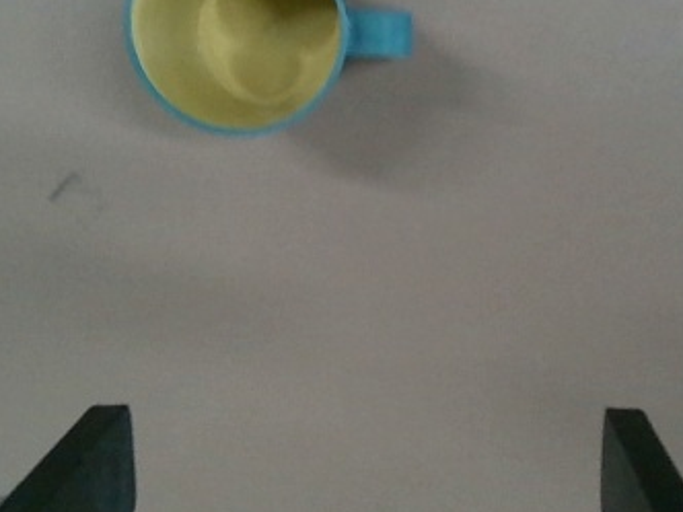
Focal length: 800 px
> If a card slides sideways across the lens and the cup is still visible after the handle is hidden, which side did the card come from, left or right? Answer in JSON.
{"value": "right"}
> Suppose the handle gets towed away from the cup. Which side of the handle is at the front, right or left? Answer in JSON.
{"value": "right"}
